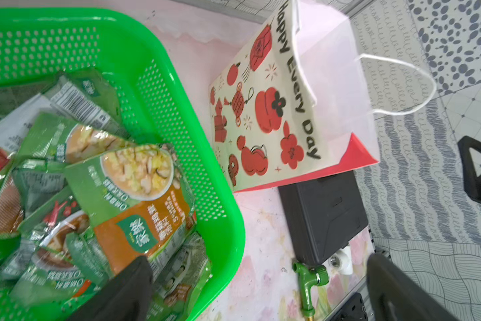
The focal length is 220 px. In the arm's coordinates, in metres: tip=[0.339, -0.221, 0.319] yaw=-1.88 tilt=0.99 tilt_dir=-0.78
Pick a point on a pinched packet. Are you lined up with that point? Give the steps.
Pinched packet: pixel (129, 186)
Spot straight below the gripper: (151, 245)
Error right in the image ≈ -0.035 m
Error up in the image ≈ 0.061 m
Image right, in the arm's axes = (cos(yaw), sin(yaw)) = (cos(-1.88), sin(-1.88)) = (-0.304, -0.953)
Image up, in the arm's axes = (-sin(yaw), cos(yaw)) = (0.953, -0.304)
Move = error right × image right + error up × image up = -0.035 × (-0.304, -0.953) + 0.061 × (0.953, -0.304) = (0.069, 0.015) m
Goal = tip + move = (0.339, -0.221) + (0.069, 0.015) = (0.408, -0.206) m
Length of the move = √(0.069² + 0.015²) = 0.071 m
Lined up (within 0.02 m)? 0.071 ≥ 0.02, so no
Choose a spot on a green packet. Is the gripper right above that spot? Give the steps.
Green packet: pixel (180, 283)
Spot straight below the gripper: (151, 245)
Error right in the image ≈ 0.039 m
Error up in the image ≈ -0.041 m
Image right, in the arm's axes = (cos(yaw), sin(yaw)) = (cos(-1.88), sin(-1.88)) = (-0.304, -0.953)
Image up, in the arm's axes = (-sin(yaw), cos(yaw)) = (0.953, -0.304)
Move = error right × image right + error up × image up = 0.039 × (-0.304, -0.953) + (-0.041) × (0.953, -0.304) = (-0.051, -0.025) m
Goal = tip + move = (0.339, -0.221) + (-0.051, -0.025) = (0.288, -0.246) m
Length of the move = √((-0.051)² + (-0.025)²) = 0.057 m
Lined up (within 0.02 m)? 0.057 ≥ 0.02, so no
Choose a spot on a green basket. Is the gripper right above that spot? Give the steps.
Green basket: pixel (2, 46)
Spot straight below the gripper: (151, 245)
Error right in the image ≈ -0.182 m
Error up in the image ≈ 0.191 m
Image right, in the arm's axes = (cos(yaw), sin(yaw)) = (cos(-1.88), sin(-1.88)) = (-0.304, -0.953)
Image up, in the arm's axes = (-sin(yaw), cos(yaw)) = (0.953, -0.304)
Move = error right × image right + error up × image up = -0.182 × (-0.304, -0.953) + 0.191 × (0.953, -0.304) = (0.237, 0.115) m
Goal = tip + move = (0.339, -0.221) + (0.237, 0.115) = (0.576, -0.106) m
Length of the move = √(0.237² + 0.115²) = 0.263 m
Lined up (within 0.02 m)? 0.263 ≥ 0.02, so no
